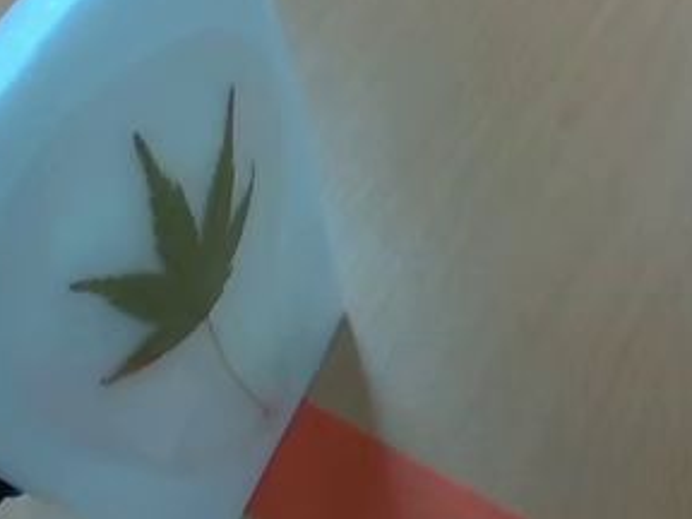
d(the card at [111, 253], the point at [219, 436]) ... 4.4cm
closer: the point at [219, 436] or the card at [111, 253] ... the card at [111, 253]
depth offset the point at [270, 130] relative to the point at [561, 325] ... -4.4cm
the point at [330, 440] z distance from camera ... 14.9cm
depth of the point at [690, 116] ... 17.5cm
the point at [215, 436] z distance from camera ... 12.6cm
